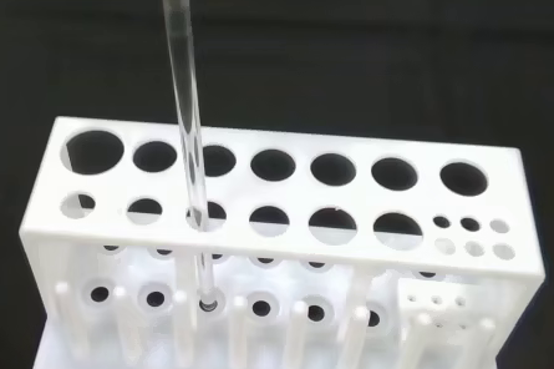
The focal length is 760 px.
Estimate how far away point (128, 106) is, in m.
0.507
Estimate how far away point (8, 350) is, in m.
0.396
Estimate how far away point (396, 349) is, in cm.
38.4
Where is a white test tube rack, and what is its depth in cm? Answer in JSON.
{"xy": [379, 269], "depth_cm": 33.1}
